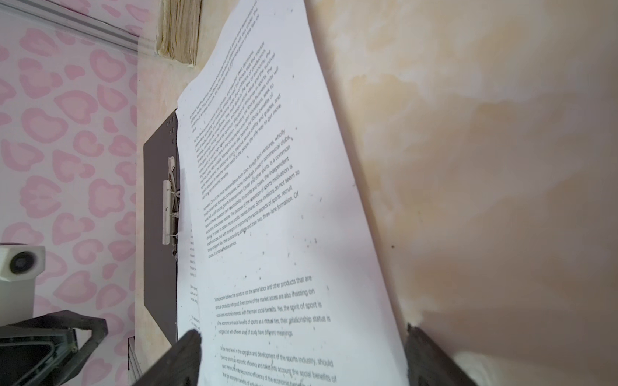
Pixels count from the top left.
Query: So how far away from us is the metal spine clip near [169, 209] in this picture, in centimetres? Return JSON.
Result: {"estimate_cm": 27.9}
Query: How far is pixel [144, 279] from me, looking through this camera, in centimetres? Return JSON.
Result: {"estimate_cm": 48.7}
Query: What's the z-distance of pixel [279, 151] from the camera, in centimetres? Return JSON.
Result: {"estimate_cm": 15.8}
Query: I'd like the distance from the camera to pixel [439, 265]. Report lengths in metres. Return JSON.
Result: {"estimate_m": 0.090}
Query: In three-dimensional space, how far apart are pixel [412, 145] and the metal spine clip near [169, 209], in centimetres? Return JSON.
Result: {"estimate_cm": 27.2}
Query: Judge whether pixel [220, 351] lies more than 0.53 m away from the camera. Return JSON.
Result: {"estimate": false}
